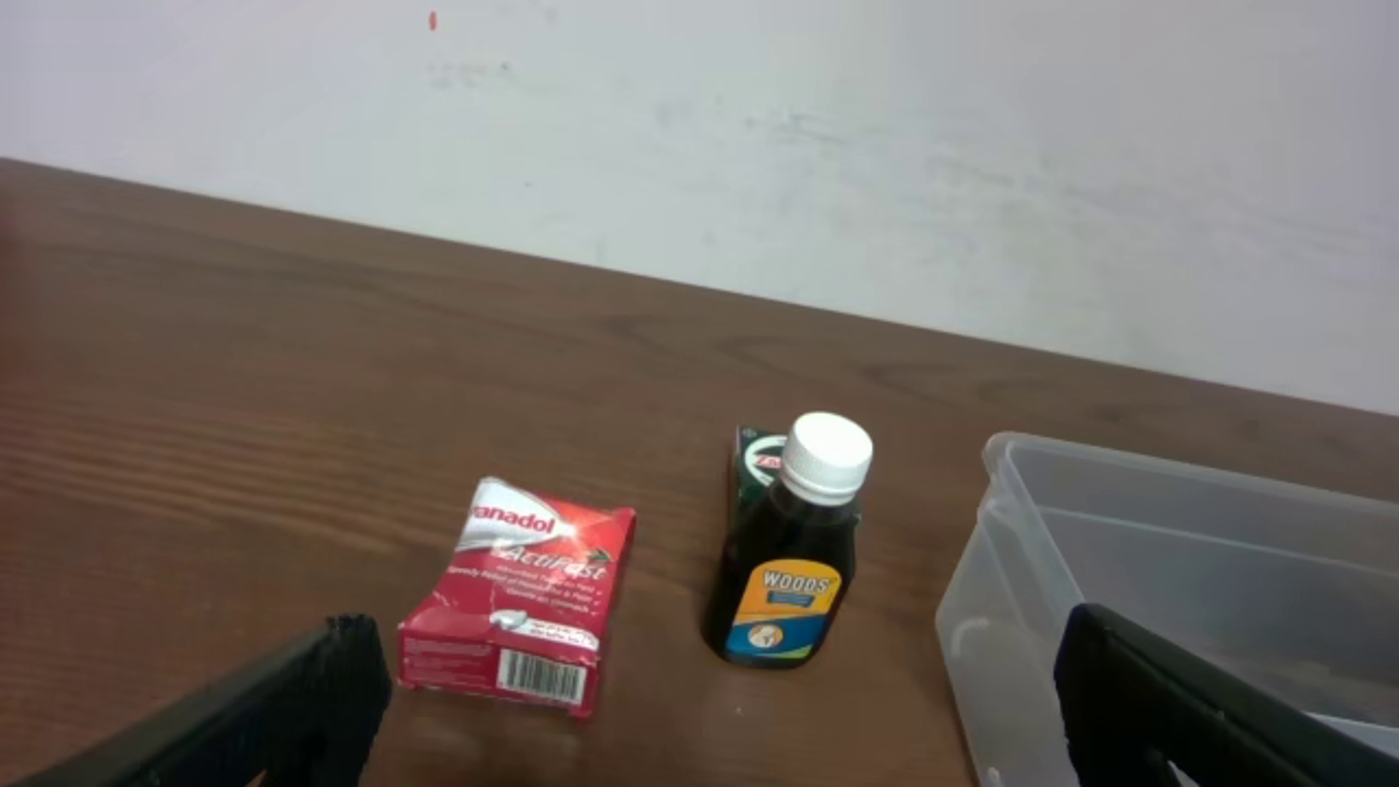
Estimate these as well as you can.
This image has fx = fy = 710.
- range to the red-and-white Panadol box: 246 mm
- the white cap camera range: 245 mm
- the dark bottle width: 47 mm
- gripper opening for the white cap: 28 mm
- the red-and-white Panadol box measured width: 61 mm
